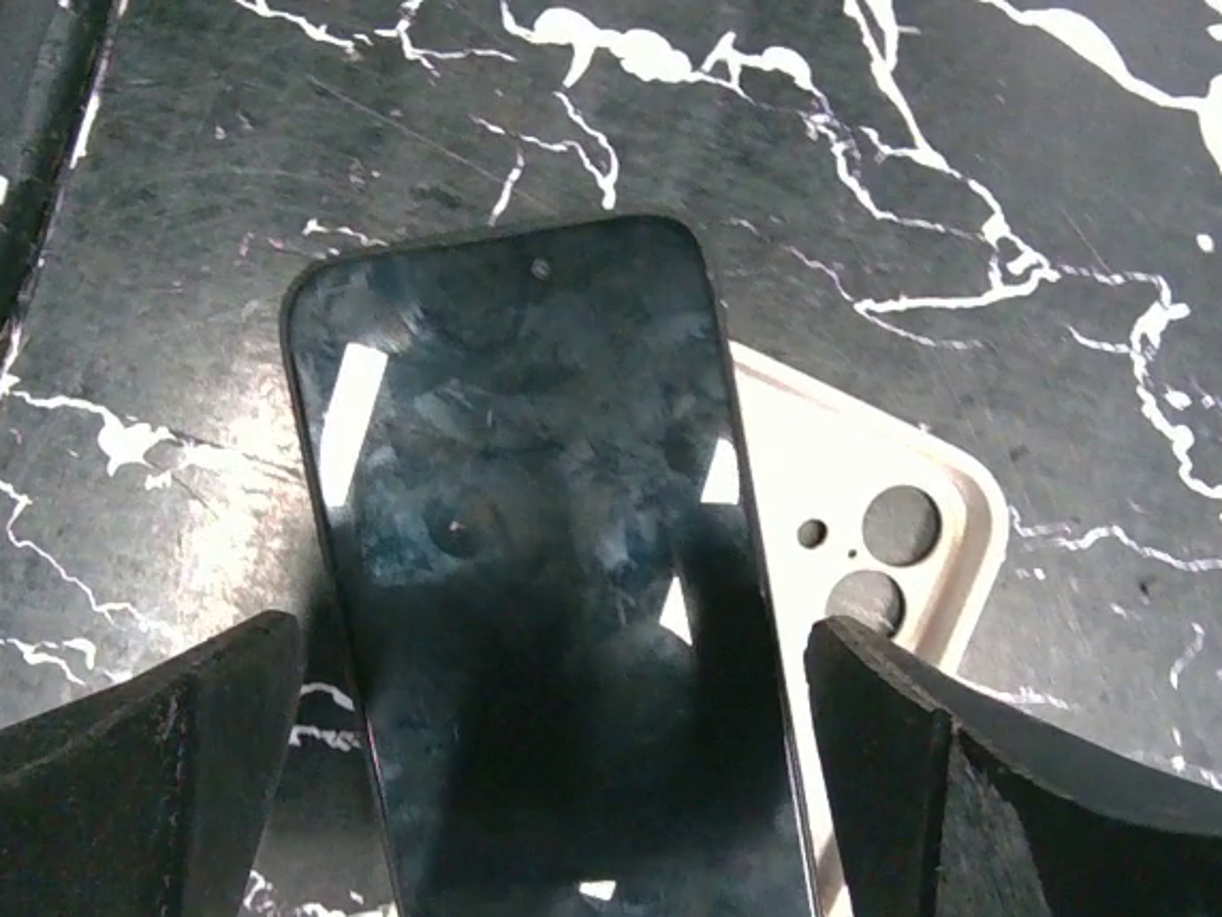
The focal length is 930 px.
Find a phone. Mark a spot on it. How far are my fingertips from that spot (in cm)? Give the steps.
Where the fingertips would meet: at (548, 632), depth ≈ 14.9 cm
Phone: at (518, 407), depth ≈ 14.7 cm
Ahead = object depth - fingertip depth = 14.7 - 14.9 = -0.2 cm
Right of the fingertips ≈ -0.5 cm
Down from the fingertips ≈ -3.6 cm
Total distance = √(ahead² + right² + down²) = √((-0.2)² + (-0.5)² + (-3.6)²) = 3.6 cm
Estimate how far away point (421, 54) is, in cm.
16.6
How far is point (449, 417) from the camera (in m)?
0.15
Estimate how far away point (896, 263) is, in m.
0.18
